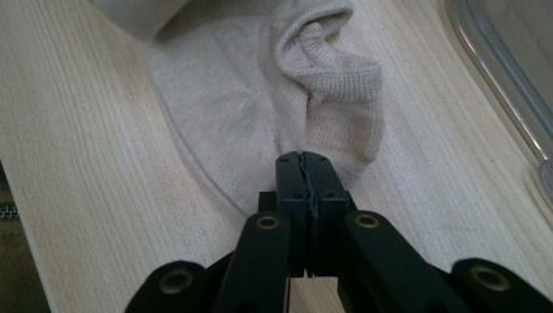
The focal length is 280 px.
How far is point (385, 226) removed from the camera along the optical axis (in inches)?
2.47

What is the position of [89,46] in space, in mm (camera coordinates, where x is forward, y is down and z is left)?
(122, -48, 81)

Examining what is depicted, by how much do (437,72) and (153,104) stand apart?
0.401 feet

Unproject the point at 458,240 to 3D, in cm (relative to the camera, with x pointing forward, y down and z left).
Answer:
(11.1, 3.3, -7.2)

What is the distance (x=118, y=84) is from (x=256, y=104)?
62 millimetres

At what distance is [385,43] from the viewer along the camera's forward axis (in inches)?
4.87

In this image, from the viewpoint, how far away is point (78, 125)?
0.116 metres

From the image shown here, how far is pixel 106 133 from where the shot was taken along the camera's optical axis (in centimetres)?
11.6

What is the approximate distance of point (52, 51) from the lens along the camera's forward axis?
12.1cm

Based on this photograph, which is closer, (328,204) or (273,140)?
(328,204)

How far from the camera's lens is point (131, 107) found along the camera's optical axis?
0.118m

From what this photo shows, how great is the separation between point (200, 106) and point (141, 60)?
0.110 feet

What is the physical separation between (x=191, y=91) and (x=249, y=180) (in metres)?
0.046

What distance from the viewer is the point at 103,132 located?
116 mm

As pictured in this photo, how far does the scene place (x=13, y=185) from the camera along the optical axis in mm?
112

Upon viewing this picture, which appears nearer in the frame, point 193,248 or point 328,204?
point 328,204

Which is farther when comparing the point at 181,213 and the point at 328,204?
the point at 181,213
